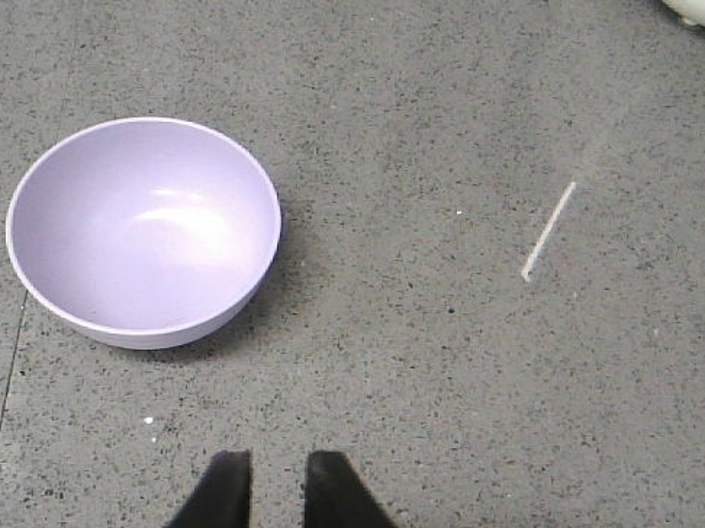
sideways move to the bowl at (144, 224)	left 3in
the bowl at (144, 224) along-axis distance ahead of gripper	12in
